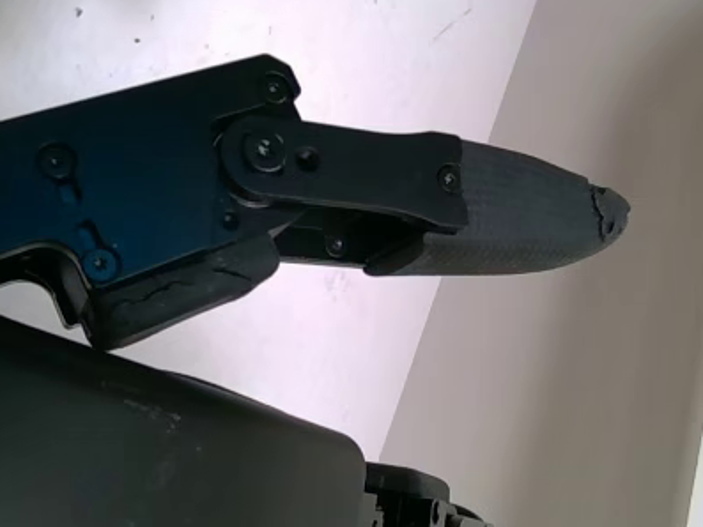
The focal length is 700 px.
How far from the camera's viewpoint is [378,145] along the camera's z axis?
9.5 centimetres

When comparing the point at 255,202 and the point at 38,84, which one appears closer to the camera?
the point at 255,202

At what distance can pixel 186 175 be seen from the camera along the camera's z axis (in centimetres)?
8.4

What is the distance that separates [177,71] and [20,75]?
3.38 inches

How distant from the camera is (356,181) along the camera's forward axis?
92 millimetres

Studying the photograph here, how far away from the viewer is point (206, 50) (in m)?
0.310

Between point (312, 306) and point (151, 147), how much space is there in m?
0.394

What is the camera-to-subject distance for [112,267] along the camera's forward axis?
0.253 feet

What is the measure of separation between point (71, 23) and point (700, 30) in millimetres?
951

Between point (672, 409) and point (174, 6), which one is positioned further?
point (672, 409)

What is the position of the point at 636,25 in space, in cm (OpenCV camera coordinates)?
(39.8, -33.4, 99.5)

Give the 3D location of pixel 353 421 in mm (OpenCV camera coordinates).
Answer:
(1, 134, 590)

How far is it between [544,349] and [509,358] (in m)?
0.045

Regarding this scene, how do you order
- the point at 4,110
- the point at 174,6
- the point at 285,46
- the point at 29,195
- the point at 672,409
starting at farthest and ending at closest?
the point at 672,409 → the point at 285,46 → the point at 174,6 → the point at 4,110 → the point at 29,195

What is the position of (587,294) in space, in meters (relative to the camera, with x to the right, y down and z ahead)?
(0.299, 0.040, 0.907)

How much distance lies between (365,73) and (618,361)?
1.832 ft

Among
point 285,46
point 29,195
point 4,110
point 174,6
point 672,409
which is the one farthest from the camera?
point 672,409

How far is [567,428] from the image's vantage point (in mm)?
863

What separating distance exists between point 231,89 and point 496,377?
2.803 ft

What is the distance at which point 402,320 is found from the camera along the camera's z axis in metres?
0.665

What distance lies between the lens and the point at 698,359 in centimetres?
84.6

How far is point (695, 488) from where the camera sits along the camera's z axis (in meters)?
0.660

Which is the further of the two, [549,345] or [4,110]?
[549,345]
